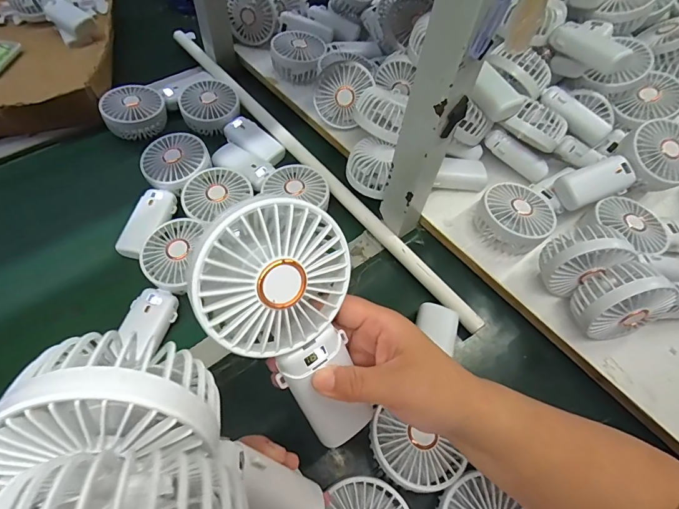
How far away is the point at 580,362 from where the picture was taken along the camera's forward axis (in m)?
0.434

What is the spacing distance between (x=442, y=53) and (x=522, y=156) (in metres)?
0.269

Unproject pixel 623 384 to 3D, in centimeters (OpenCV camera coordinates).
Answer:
(29.2, 13.4, 41.3)

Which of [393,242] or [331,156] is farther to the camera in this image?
[331,156]

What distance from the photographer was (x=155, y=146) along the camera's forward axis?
52.0cm

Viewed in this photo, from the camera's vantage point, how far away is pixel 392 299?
1.543ft

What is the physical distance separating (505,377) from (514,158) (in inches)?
10.96

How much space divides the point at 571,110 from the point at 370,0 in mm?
370

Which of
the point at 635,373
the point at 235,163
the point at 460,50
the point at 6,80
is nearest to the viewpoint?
the point at 460,50

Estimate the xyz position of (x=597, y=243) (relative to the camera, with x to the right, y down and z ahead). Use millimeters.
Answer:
(259, -11, 402)

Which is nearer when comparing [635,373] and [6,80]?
[635,373]

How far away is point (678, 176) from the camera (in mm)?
497

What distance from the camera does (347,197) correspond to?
1.693ft

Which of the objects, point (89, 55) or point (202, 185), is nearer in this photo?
point (202, 185)

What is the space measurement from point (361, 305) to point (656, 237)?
0.413 metres

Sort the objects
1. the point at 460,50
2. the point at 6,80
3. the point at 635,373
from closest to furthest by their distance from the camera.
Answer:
1. the point at 460,50
2. the point at 635,373
3. the point at 6,80

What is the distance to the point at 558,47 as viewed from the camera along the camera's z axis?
0.506 m

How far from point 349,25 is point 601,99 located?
1.289 ft

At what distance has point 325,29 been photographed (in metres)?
0.641

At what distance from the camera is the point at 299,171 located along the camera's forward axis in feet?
1.720

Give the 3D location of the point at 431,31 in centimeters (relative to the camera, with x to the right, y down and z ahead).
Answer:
(7.0, -17.0, 30.0)

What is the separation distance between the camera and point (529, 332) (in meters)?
0.461

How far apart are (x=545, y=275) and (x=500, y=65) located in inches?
10.73
